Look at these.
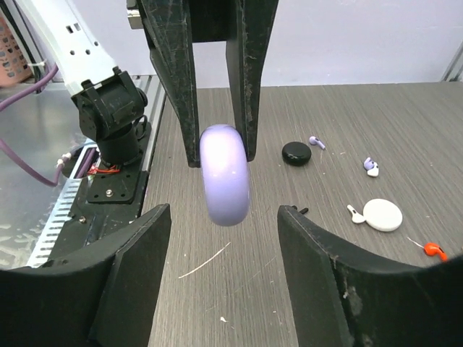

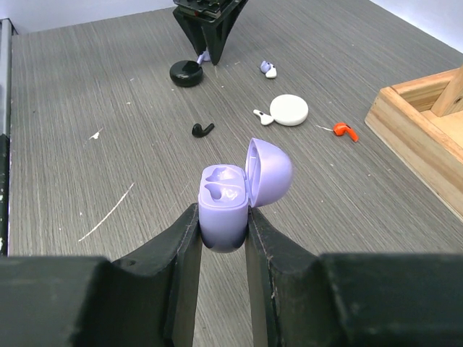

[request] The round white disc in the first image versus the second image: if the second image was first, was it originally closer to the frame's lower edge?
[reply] no
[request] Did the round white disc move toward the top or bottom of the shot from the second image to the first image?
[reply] bottom
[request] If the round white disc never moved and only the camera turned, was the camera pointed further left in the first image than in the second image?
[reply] yes
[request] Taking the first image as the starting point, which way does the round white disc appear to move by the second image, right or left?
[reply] left
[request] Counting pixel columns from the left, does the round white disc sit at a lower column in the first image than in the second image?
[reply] no
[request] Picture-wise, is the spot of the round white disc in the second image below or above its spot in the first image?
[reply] above
